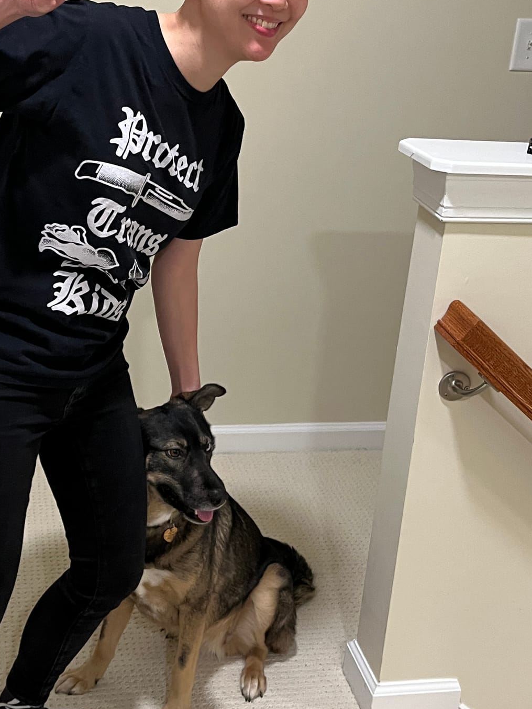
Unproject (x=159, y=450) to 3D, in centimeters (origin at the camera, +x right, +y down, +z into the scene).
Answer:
(-18, 16, 166)

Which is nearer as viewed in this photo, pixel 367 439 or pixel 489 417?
pixel 489 417

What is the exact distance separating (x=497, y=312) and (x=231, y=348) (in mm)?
1178

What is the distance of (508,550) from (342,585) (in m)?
0.58

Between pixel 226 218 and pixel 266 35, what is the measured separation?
0.33 metres

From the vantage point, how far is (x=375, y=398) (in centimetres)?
300

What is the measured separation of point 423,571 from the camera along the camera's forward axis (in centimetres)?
189

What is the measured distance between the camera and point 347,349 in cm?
291

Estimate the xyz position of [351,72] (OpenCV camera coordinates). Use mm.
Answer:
(219, -728, 2598)

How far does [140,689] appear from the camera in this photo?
6.47 ft

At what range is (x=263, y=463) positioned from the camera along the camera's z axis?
9.50ft

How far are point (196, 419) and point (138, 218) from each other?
17.4 inches

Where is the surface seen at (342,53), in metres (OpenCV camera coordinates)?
(0.19, -0.77, 2.57)

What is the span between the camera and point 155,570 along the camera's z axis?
5.79ft

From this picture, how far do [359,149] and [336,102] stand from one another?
143 millimetres

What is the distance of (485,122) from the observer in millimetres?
2740

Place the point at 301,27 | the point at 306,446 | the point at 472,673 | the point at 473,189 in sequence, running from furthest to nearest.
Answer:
the point at 306,446
the point at 301,27
the point at 472,673
the point at 473,189

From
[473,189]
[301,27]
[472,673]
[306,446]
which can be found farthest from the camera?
[306,446]

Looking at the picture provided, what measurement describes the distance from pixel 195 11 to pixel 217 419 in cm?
169

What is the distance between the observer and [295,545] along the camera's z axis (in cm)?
252

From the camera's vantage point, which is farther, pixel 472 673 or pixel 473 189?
pixel 472 673

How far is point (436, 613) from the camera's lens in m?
1.93

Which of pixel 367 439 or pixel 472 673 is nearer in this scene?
pixel 472 673
